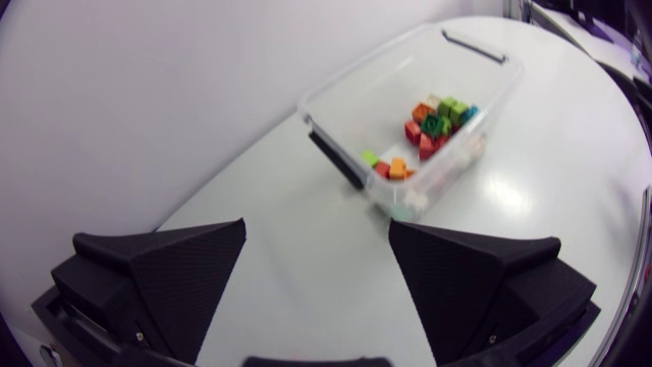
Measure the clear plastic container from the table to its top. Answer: 0.177 m.
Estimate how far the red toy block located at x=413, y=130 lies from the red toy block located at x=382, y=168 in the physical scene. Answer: 0.094 m.
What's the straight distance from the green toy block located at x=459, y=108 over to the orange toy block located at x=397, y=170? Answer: 0.161 m.
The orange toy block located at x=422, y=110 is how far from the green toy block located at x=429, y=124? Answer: 0.035 m.
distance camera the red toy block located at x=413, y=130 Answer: 0.374 m.
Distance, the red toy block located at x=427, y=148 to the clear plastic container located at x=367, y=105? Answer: 0.122 m.
